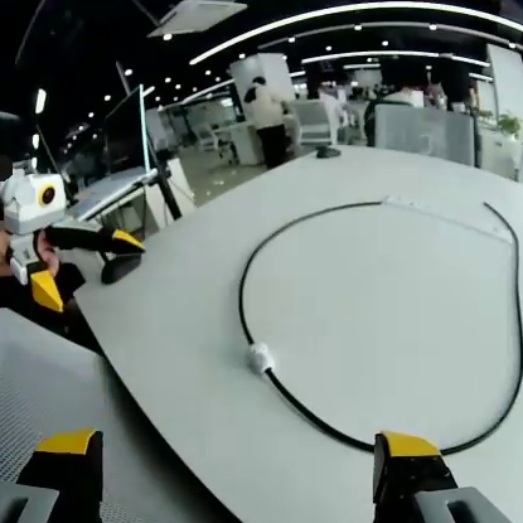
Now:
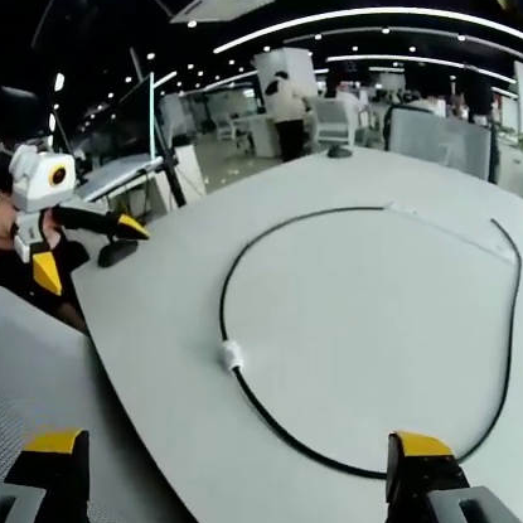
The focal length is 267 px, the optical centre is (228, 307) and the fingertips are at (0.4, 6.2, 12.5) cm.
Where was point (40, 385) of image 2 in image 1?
[54, 397]
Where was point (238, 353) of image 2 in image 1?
[268, 355]
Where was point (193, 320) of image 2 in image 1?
[212, 327]
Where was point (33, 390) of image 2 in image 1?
[47, 402]
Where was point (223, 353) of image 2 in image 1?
[253, 356]
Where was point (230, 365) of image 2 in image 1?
[262, 368]
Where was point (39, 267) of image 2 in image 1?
[39, 286]
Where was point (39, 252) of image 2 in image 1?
[37, 271]
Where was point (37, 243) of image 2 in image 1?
[33, 263]
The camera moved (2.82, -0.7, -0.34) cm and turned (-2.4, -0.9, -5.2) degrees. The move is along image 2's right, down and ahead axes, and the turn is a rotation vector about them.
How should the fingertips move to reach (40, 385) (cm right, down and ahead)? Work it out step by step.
In image 1: (54, 397)
Lens distortion: too large to triangulate
Estimated depth ≈ 24.3 cm
Right of the camera ≈ -21.7 cm
Down from the camera ≈ 8.9 cm
From the fingertips = (right, down, depth) - fingertips = (-21.7, 8.9, 24.3) - (0.4, 6.2, 12.5) = (-22.1, 2.7, 11.8) cm
Would closing now pinch that exact spot? no
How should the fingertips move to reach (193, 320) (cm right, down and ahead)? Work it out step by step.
In image 1: (212, 327)
Lens distortion: small
Without the rotation = (212, 327) rotated by (2.4, 0.9, 5.2) degrees = (215, 314)
Shift in x = 215 - 193 = 22 px
Pixels from centre = 215 - 228 = -13 px
Depth = (focal length × move right - pixels from centre × move ahead) / shift = (267 × 2.82 - (-13) × (-0.34)) / 22 = (752.94 - 4.42) / 22 = 748.52 / 22 = 34.0 cm
Right of the camera = (x - centre x) × depth / focal length = (193 - 228) × 34.0 / 267 = -4.5 cm
Down from the camera = (y - centre y) × depth / focal length = (320 - 307) × 34.0 / 267 = 1.7 cm
From the fingertips = (right, down, depth) - fingertips = (-4.5, 1.7, 34.0) - (0.4, 6.2, 12.5) = (-4.9, -4.5, 21.5) cm
Would closing now pinch that exact spot? no
